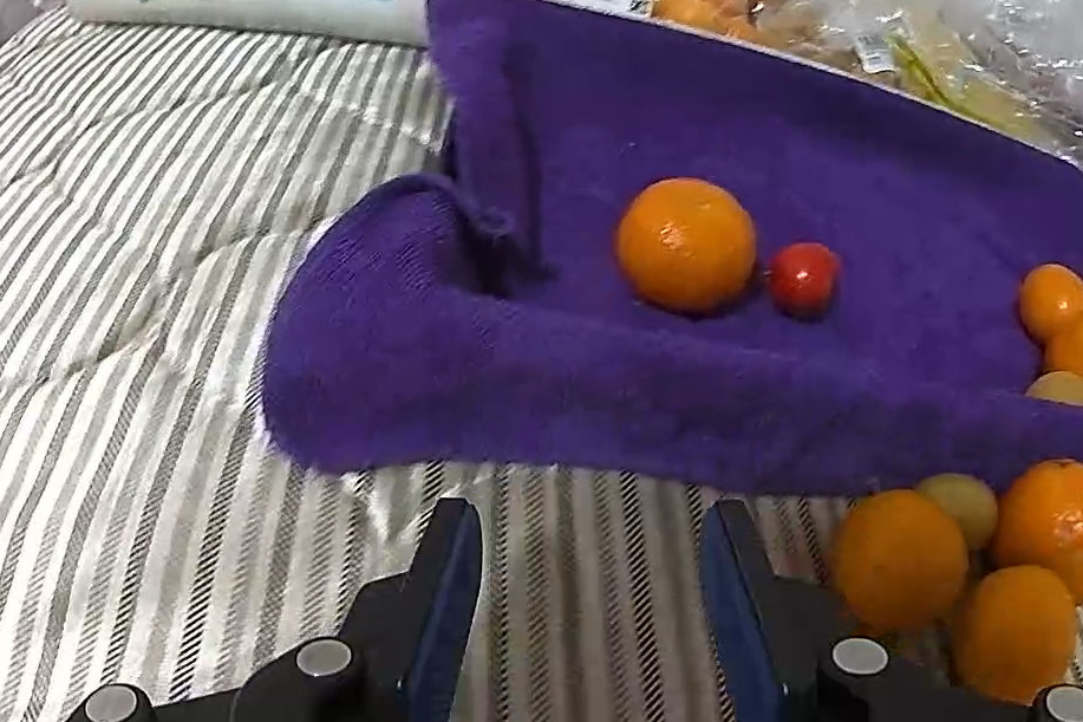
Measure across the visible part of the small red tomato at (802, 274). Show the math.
Real size: about 2.4 cm
Edge pixels: (792, 316), (811, 242)
Size in the image = sqrt((811 - 792)^2 + (316 - 242)^2) = 76 px
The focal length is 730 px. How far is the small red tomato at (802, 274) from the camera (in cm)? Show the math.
Distance = focal length * real size / size in the image = 730 * 2.4 / 76 = 23.1 cm
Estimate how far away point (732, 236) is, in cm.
20.5
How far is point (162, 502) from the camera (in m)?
0.139
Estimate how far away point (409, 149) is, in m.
0.259
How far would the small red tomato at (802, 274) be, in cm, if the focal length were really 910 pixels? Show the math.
Distance = focal length * real size / size in the image = 910 * 2.4 / 76 = 28.7 cm
